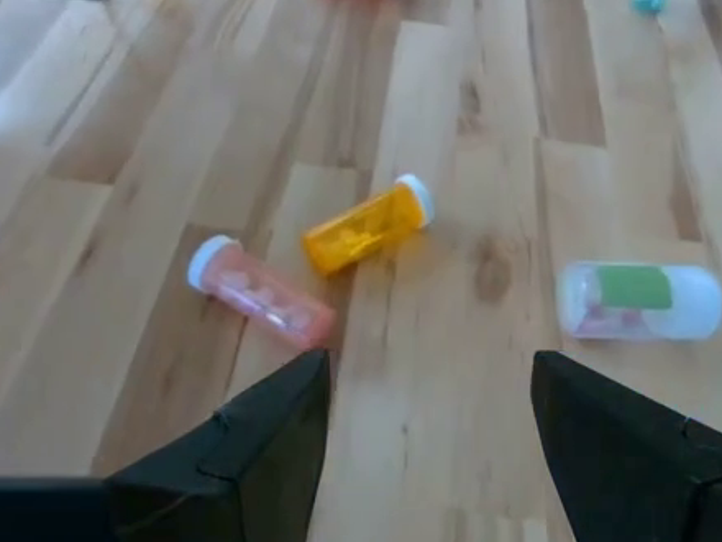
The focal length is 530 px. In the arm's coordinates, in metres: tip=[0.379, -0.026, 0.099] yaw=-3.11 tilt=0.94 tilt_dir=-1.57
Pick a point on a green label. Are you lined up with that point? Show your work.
Green label: pixel (637, 299)
Where the gripper would land if lowered straight down: (404, 500)
Error right in the image ≈ 0.094 m
Error up in the image ≈ 0.072 m
Image right, in the arm's axes = (cos(yaw), sin(yaw)) = (cos(-3.11), sin(-3.11)) = (-1.000, -0.032)
Image up, in the arm's axes = (-sin(yaw), cos(yaw)) = (0.032, -1.000)
Move = error right · image right + error up · image up = 0.094 · (-1.000, -0.032) + 0.072 · (0.032, -1.000) = (-0.092, -0.075) m
Target = tip + move = (0.379, -0.026) + (-0.092, -0.075) = (0.287, -0.101) m
Length of the move = √((-0.092)² + (-0.075)²) = 0.119 m
Lined up (within 0.02 m)? 0.119 ≥ 0.02, so no
